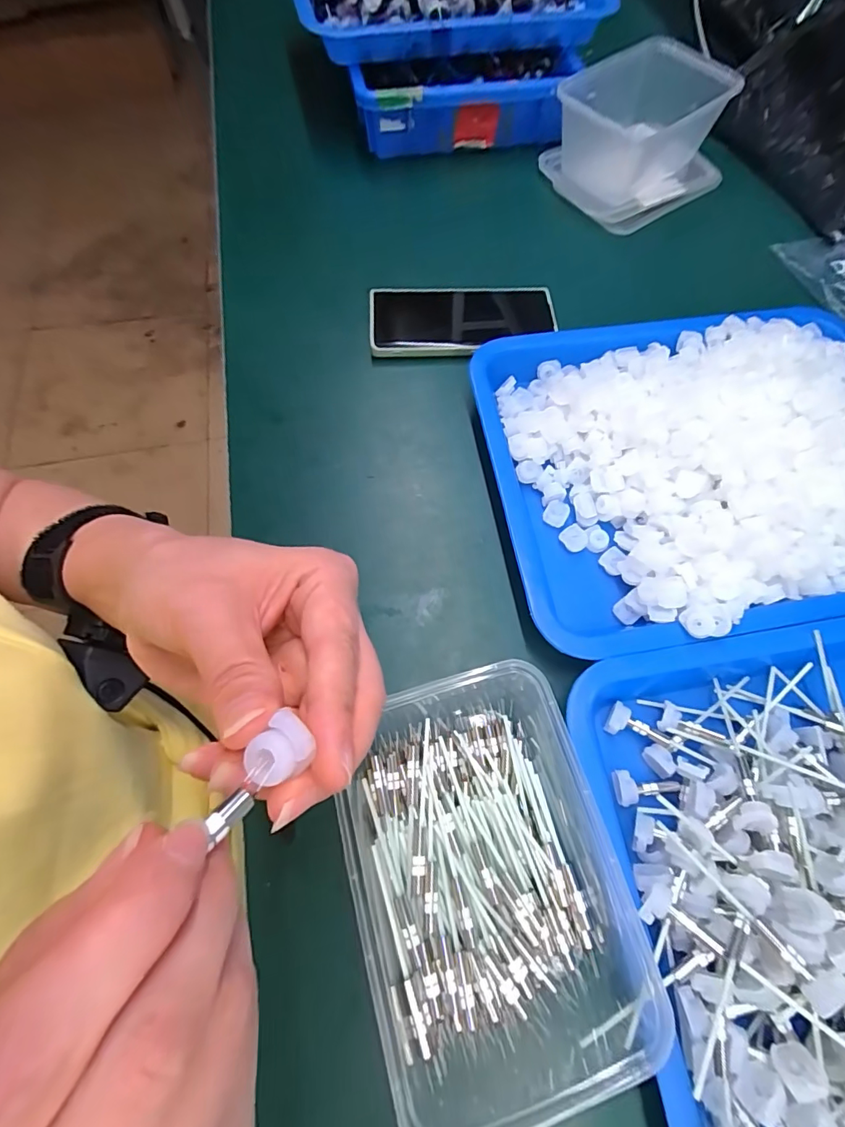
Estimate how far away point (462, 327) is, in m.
0.41
